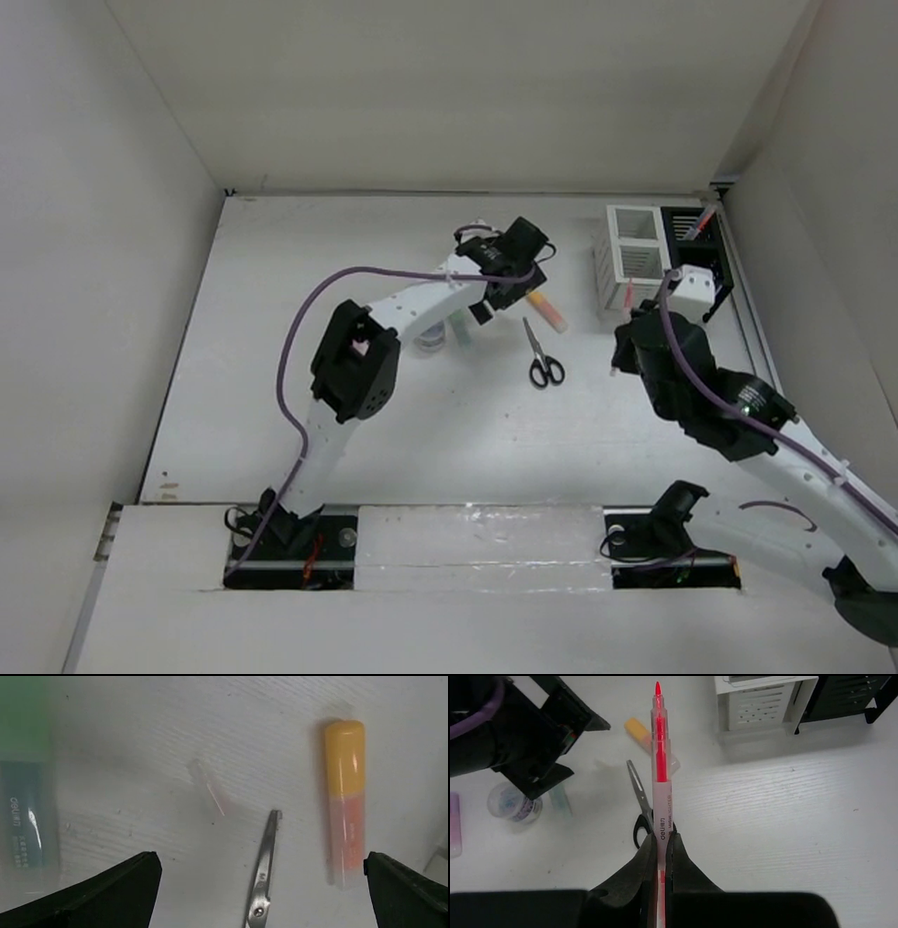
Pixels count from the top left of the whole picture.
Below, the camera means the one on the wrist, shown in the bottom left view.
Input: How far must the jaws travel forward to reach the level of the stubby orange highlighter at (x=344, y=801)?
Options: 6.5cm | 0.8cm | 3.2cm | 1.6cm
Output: 6.5cm
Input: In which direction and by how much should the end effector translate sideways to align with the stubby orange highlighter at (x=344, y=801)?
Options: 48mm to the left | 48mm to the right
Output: 48mm to the right
